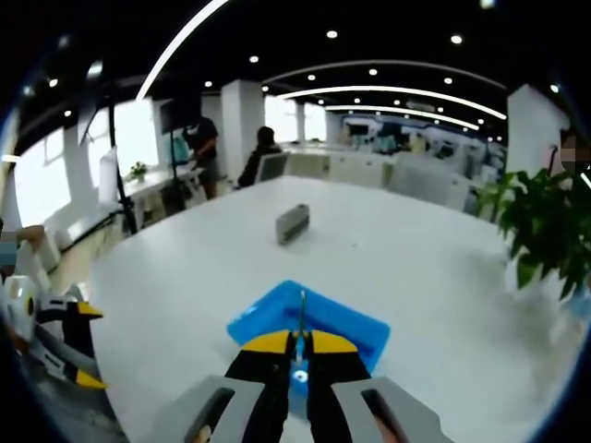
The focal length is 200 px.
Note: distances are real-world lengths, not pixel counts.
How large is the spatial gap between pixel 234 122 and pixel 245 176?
2.516 metres

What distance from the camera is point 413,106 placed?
3.814m

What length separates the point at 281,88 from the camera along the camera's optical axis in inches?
158.61

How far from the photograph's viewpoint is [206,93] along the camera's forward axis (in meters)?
3.239

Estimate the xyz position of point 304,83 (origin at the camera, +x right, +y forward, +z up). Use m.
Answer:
(0.153, 3.935, 3.913)

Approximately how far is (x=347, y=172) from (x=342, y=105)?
398.5cm

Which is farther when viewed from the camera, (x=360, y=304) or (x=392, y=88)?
(x=392, y=88)

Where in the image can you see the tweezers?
(302,318)

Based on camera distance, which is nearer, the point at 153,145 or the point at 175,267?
the point at 175,267

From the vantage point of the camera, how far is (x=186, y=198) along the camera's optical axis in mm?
2002

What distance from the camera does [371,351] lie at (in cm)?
21.9

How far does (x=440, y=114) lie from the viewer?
3474 mm

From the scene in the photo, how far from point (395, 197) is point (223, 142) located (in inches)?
164.67

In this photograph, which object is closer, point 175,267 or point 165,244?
point 175,267

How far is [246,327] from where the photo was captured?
0.765ft

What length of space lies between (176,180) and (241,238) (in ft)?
4.935

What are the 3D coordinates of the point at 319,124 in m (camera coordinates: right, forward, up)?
(0.652, 5.425, 3.486)

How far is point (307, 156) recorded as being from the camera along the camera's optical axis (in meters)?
3.490
